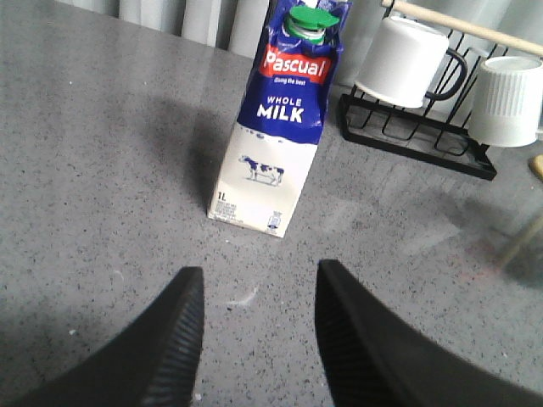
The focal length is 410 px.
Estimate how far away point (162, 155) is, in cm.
43.3
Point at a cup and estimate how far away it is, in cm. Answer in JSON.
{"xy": [408, 50], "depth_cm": 48.2}
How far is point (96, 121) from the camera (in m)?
0.447
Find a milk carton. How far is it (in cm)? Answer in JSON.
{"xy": [277, 126], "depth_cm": 31.1}
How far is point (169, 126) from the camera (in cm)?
47.8
